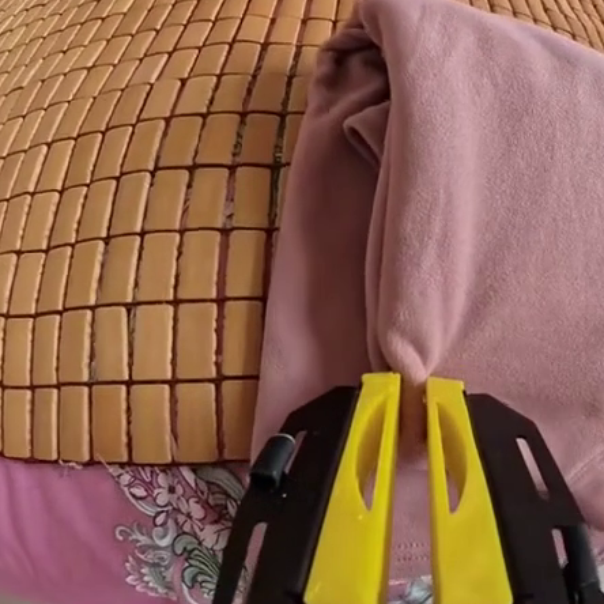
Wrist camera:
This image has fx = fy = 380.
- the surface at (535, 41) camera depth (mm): 173
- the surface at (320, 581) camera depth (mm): 58
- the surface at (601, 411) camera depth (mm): 144
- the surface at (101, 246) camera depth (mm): 202
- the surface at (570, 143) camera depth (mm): 166
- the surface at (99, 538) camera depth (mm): 164
